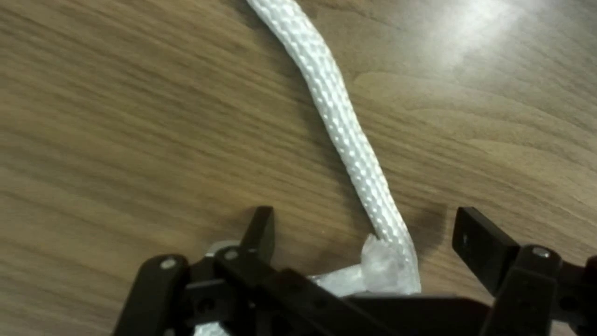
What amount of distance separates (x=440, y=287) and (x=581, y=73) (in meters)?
0.119

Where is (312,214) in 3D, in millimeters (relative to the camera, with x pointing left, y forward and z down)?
(-6, 156, 20)

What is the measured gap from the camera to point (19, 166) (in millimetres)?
135

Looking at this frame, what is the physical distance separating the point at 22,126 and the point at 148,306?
9.6cm

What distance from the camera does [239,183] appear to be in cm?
14.8

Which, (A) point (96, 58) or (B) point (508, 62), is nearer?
(A) point (96, 58)

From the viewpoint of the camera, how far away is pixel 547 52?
0.493ft

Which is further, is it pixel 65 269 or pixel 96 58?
pixel 65 269

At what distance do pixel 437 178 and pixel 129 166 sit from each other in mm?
135

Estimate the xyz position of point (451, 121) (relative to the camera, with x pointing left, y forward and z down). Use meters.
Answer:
(-0.068, 0.153, -0.022)

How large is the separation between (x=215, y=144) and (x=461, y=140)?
0.110m

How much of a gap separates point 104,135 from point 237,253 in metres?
0.074

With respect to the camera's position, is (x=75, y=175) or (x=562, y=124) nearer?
(x=75, y=175)

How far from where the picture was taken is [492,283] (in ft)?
0.428

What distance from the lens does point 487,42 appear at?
0.146 meters

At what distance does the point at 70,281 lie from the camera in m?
0.151

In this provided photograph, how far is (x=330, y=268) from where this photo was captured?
165 millimetres

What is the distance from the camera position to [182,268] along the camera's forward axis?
0.104 meters

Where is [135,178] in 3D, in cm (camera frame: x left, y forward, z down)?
(6.8, 14.2, 0.4)

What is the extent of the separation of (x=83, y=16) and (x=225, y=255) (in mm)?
100

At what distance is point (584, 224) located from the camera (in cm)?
17.7
